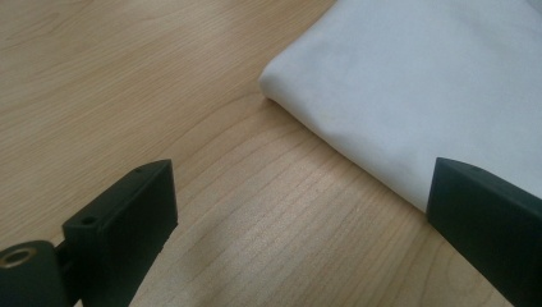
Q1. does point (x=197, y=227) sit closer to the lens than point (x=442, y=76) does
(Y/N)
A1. Y.

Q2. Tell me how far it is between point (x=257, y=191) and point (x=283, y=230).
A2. About 0.021 m.

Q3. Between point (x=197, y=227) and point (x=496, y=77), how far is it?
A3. About 0.174 m.

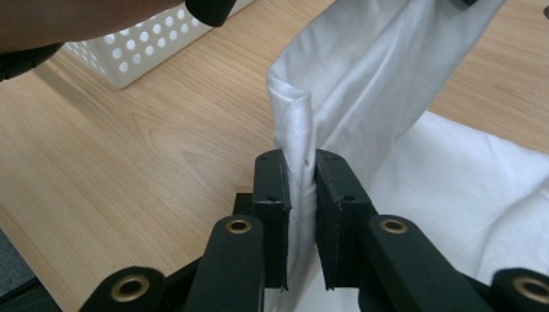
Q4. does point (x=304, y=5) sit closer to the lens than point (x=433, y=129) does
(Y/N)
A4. N.

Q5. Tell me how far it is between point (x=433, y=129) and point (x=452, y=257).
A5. About 0.107 m.

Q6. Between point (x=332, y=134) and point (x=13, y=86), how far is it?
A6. About 0.341 m.

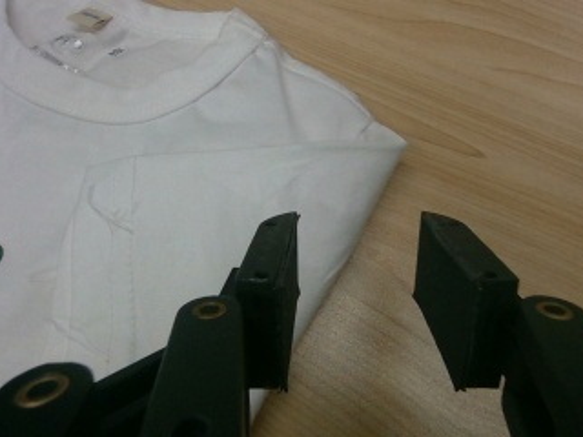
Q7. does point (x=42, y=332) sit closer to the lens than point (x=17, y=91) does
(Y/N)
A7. Y.

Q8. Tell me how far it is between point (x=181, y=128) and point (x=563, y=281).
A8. About 0.154 m.

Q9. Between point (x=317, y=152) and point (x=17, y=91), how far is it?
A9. About 0.126 m.

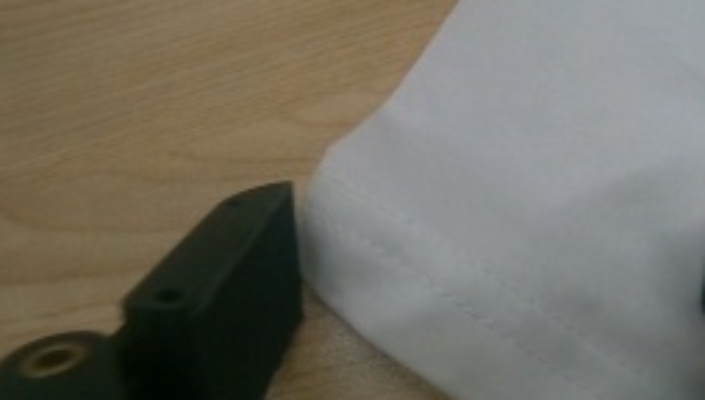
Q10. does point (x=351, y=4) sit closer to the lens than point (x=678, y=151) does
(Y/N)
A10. N.

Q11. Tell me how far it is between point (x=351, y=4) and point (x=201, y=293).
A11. About 0.080 m.

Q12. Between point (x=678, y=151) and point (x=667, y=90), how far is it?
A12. About 0.012 m.

